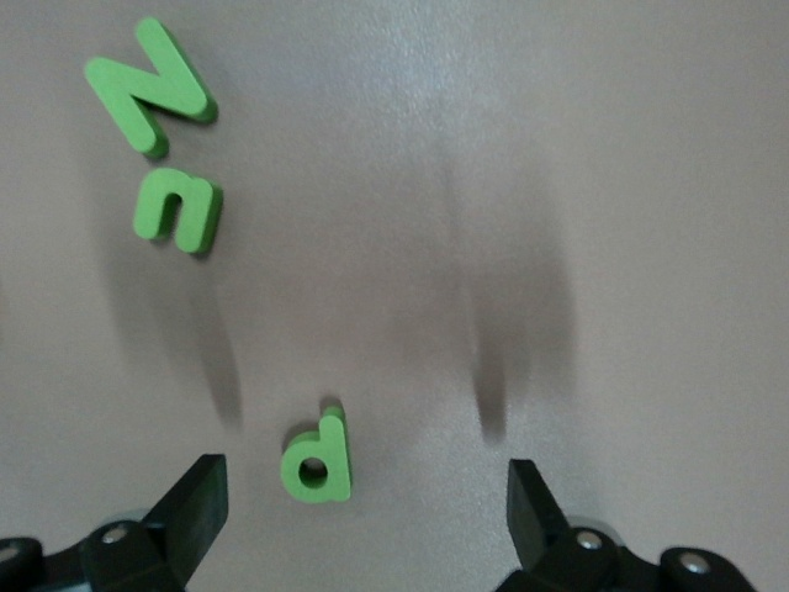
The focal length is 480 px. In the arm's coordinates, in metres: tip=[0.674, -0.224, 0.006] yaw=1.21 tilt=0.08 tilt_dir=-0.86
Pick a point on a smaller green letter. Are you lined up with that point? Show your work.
Smaller green letter: pixel (316, 461)
Spot straight below the gripper: (371, 467)
Error right in the picture ≈ -0.020 m
Error up in the picture ≈ 0.002 m
Picture right, in the arm's axes = (cos(yaw), sin(yaw)) = (cos(1.21), sin(1.21)) = (0.353, 0.936)
Picture up, in the arm's axes = (-sin(yaw), cos(yaw)) = (-0.936, 0.353)
Move = error right × picture right + error up × picture up = -0.020 × (0.353, 0.936) + 0.002 × (-0.936, 0.353) = (-0.009, -0.018) m
Goal = tip + move = (0.674, -0.224) + (-0.009, -0.018) = (0.665, -0.242) m
Distance to move = √((-0.009)² + (-0.018)²) = 0.02012 m
Lined up (within 0.02 m)? 0.02012 ≥ 0.02, so no
